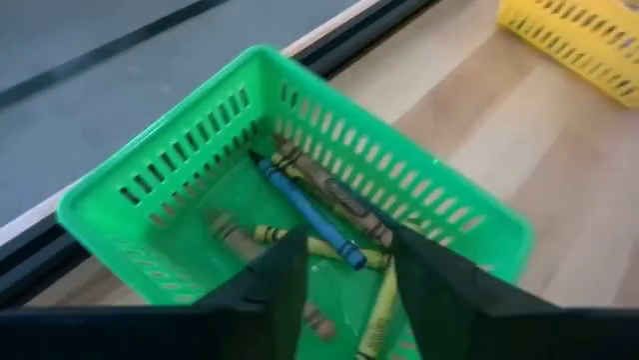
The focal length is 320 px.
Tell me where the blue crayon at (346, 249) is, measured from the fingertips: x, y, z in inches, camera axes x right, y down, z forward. 0.1, 0.5, 1.9
